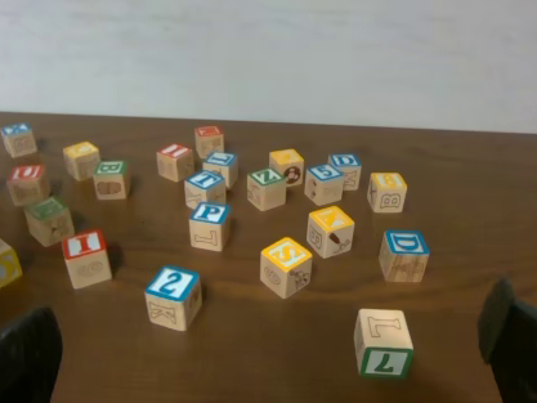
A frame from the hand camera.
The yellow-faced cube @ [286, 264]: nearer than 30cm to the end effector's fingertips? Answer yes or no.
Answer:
Yes.
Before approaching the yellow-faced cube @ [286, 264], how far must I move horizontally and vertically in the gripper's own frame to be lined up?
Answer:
Right: 1.4cm, down: 10.8cm.
